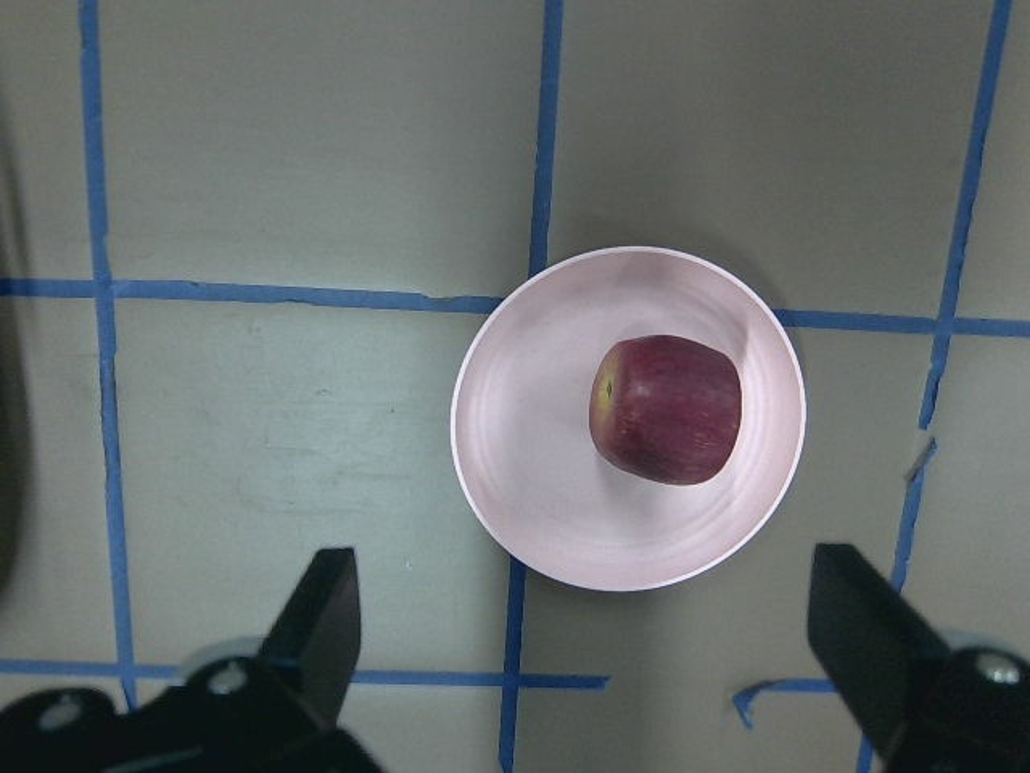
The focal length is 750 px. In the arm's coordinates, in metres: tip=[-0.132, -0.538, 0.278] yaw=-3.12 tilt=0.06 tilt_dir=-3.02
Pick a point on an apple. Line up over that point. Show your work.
Apple: at (667, 390)
Going straight down, the gripper lands at: (531, 357)
Error right in the picture ≈ 0.061 m
Error up in the picture ≈ -0.005 m
Picture right, in the arm's axes = (cos(yaw), sin(yaw)) = (cos(-3.12), sin(-3.12)) = (-1.000, -0.022)
Picture up, in the arm's axes = (-sin(yaw), cos(yaw)) = (0.022, -1.000)
Move = error right × picture right + error up × picture up = 0.061 × (-1.000, -0.022) + (-0.005) × (0.022, -1.000) = (-0.061, 0.004) m
Target = tip + move = (-0.132, -0.538) + (-0.061, 0.004) = (-0.193, -0.534) m
Distance to move = √((-0.061)² + 0.004²) = 0.061 m
Lined up already (within 0.02 m)? 0.061 ≥ 0.02, so no
